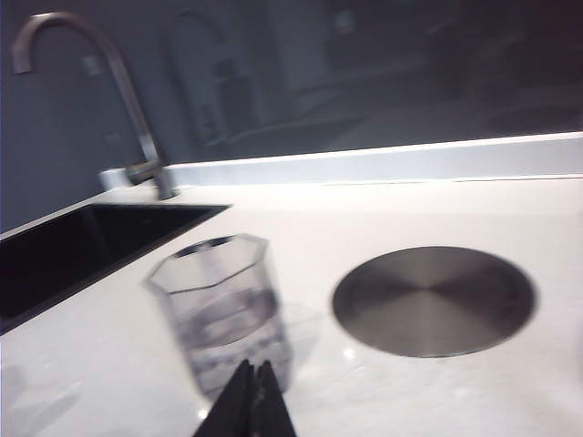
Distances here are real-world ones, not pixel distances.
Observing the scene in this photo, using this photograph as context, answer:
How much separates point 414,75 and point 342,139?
0.159 metres

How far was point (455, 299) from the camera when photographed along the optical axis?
0.347 metres

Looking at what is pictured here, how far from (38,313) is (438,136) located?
0.588 metres

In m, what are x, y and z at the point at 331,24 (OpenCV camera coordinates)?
(0.052, -0.294, 0.632)

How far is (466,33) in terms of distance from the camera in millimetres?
546

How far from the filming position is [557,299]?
12.74 inches

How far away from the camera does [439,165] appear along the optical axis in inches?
24.45

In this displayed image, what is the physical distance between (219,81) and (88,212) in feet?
1.345

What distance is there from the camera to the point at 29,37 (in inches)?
27.65

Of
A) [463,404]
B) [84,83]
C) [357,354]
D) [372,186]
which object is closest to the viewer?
[463,404]

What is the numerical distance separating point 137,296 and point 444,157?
461 millimetres

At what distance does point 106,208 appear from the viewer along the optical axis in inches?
35.16

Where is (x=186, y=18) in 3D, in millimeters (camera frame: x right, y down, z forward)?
(-204, -367, 770)

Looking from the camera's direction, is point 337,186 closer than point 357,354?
No

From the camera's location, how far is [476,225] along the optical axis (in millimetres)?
474

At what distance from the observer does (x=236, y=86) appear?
777mm

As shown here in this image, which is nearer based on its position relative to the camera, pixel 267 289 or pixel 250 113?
pixel 267 289
